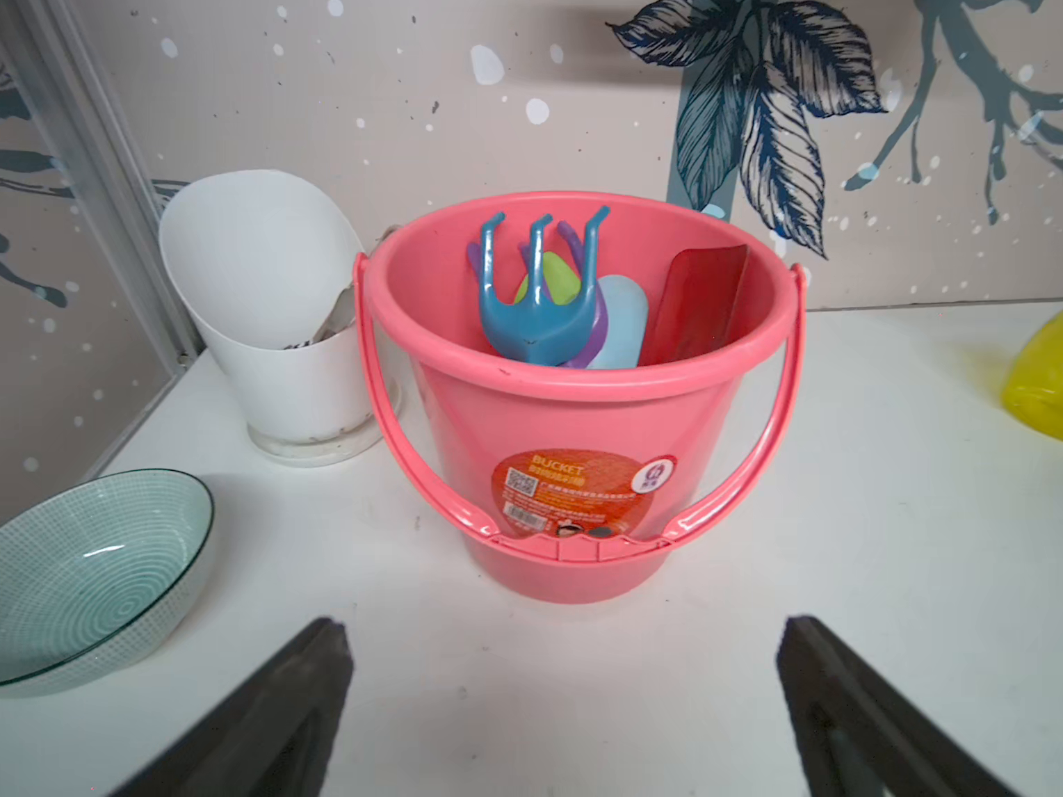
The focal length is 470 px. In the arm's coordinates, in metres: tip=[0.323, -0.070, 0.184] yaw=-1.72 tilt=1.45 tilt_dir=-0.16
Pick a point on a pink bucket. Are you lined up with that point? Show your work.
Pink bucket: at (554, 441)
Going straight down, the gripper lands: below the picture
Gap right in the picture ≈ -0.003 m
Gap up in the picture ≈ 0.089 m
Picture right, in the arm's axes = (cos(yaw), sin(yaw)) = (cos(-1.72), sin(-1.72)) = (-0.149, -0.989)
Picture up, in the arm's axes = (-sin(yaw), cos(yaw)) = (0.989, -0.149)
Move = gap right × picture right + gap up × picture up = -0.003 × (-0.149, -0.989) + 0.089 × (0.989, -0.149) = (0.088, -0.010) m
Goal = tip + move = (0.323, -0.070) + (0.088, -0.010) = (0.411, -0.080) m
Distance to move = √(0.088² + (-0.010)²) = 0.089 m
Lined up (within 0.02 m)? 0.089 ≥ 0.02, so no
